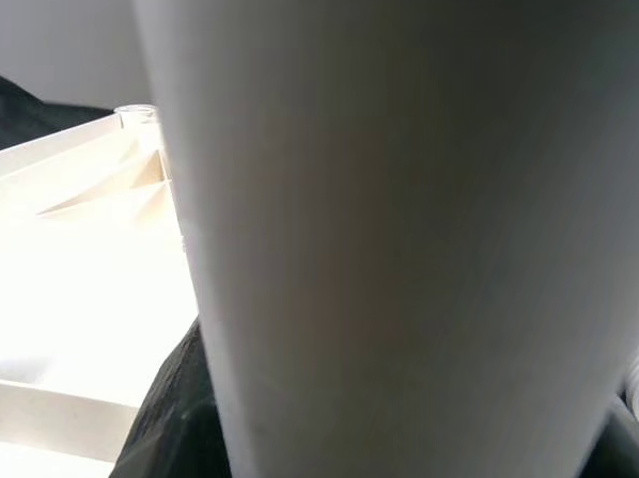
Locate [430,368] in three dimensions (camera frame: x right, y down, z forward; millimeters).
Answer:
(16, 19, 63)

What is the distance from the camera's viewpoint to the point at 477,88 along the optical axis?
4.9cm

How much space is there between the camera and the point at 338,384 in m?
0.065

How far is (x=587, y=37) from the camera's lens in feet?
0.155

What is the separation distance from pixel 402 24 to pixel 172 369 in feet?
0.194

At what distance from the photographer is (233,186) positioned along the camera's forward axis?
0.198ft

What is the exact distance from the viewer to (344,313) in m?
0.061

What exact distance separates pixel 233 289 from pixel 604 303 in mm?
55

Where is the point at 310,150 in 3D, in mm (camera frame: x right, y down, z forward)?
(-1, -11, 55)

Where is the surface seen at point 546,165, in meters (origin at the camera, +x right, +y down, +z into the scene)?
(0.027, -0.009, 0.052)

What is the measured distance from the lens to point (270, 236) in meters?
0.061

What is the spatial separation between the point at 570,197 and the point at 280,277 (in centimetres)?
3.9

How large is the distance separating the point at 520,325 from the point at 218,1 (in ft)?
0.191

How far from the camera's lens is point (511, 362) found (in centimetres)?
6.3

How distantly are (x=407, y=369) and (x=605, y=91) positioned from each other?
43 millimetres

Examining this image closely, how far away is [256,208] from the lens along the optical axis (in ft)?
0.198

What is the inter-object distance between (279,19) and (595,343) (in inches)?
2.54

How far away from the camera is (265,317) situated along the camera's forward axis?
65mm
